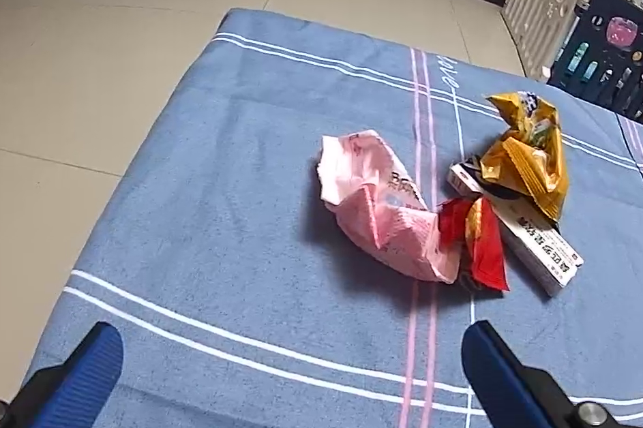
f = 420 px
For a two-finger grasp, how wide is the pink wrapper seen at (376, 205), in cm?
I'd put it at 5.5 centimeters.
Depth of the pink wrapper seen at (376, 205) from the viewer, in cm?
Estimated at 25.1 centimeters.
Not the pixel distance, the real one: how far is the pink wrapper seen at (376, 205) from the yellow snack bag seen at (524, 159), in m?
~0.128 meters
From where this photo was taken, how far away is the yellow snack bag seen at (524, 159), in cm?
I'd say 27.5 centimeters.
